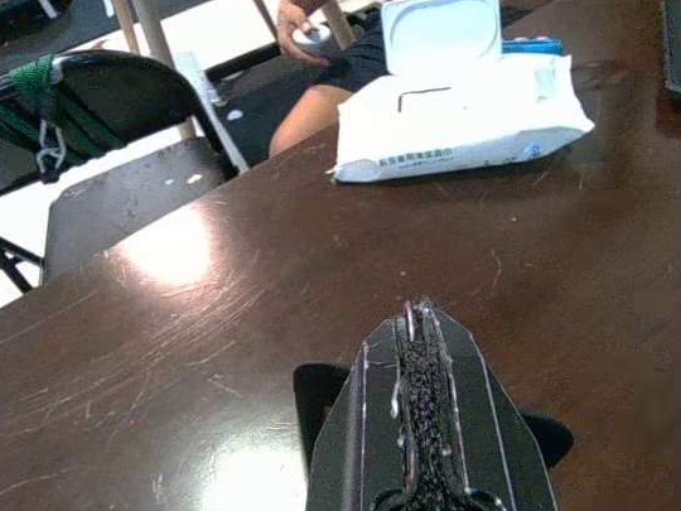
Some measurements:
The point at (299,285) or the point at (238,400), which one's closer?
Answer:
point at (238,400)
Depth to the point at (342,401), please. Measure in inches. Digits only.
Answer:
3.4
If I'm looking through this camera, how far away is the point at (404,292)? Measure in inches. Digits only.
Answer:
11.4
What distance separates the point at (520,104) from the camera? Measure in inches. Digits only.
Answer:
13.1
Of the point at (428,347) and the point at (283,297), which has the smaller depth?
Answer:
point at (428,347)
